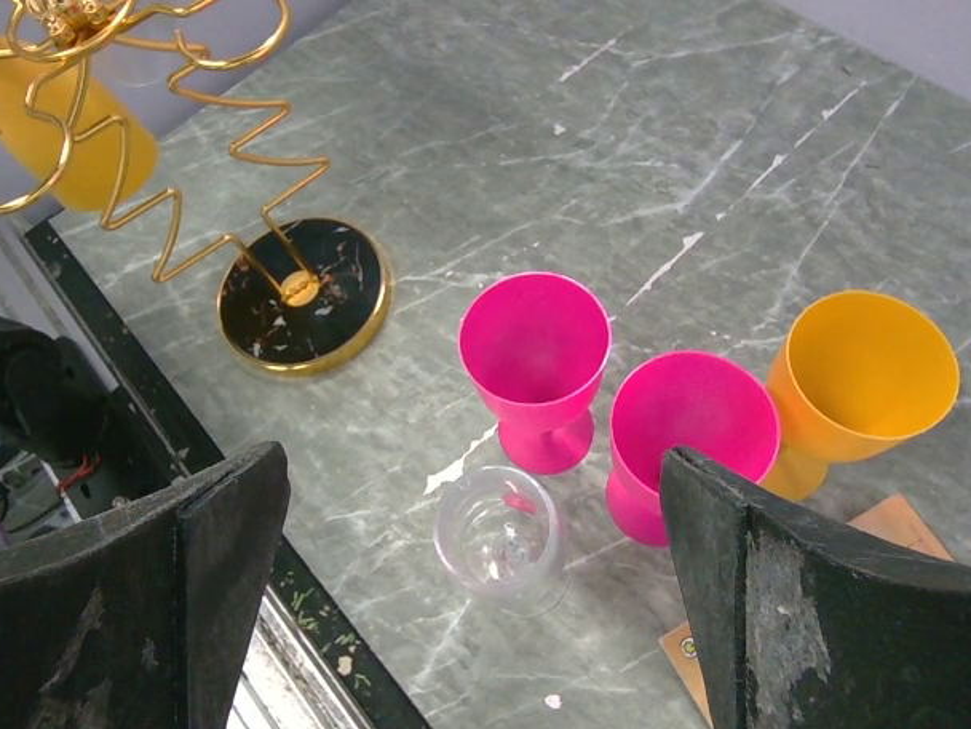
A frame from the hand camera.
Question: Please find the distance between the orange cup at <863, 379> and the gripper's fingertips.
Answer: 32.1 cm

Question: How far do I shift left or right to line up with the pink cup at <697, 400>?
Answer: Right by 11.8 cm

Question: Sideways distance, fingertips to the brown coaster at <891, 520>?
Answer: Right by 27.7 cm

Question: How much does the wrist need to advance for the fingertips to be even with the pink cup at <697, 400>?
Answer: 13.9 cm

